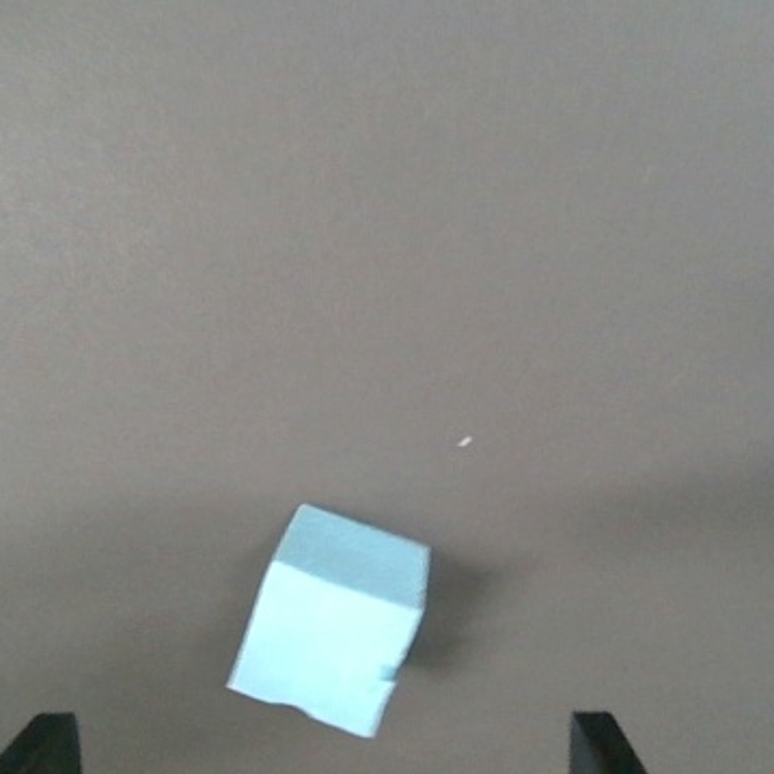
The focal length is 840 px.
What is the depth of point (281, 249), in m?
0.330
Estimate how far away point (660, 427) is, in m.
0.336
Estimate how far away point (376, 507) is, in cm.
35.5
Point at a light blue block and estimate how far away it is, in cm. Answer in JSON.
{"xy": [341, 600], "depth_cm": 29.6}
